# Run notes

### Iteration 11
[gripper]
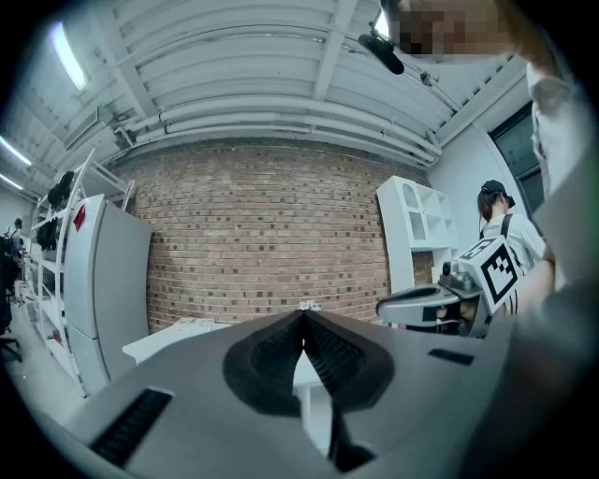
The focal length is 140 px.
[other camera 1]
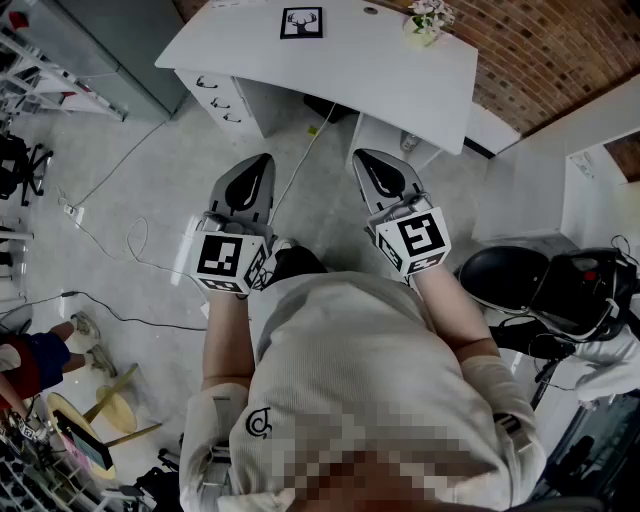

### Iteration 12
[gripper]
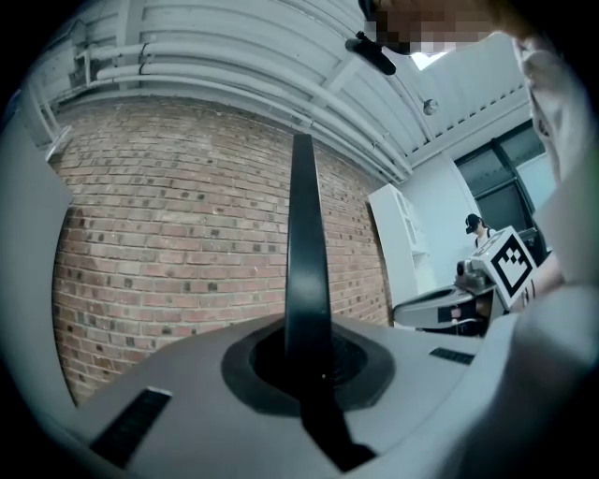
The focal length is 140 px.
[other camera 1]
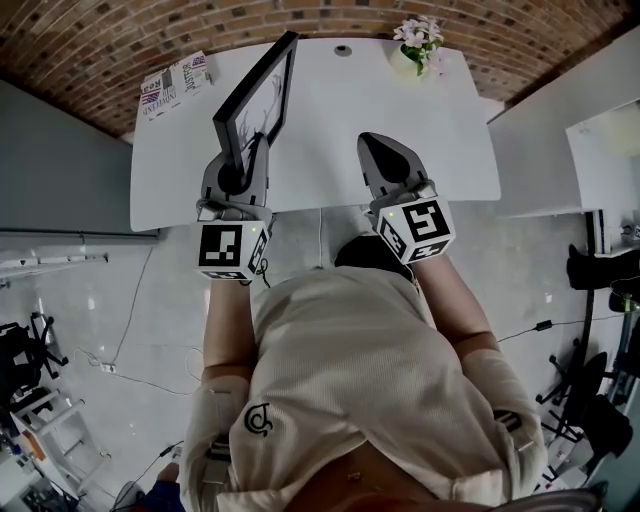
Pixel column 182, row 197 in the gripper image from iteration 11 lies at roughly 105.6 centimeters from the camera.
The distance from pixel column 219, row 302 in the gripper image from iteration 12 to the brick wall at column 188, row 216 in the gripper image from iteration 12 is 40.5 centimeters.
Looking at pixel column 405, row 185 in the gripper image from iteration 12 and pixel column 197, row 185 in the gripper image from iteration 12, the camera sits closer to pixel column 197, row 185 in the gripper image from iteration 12.
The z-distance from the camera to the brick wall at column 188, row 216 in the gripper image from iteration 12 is 53.9 centimeters.
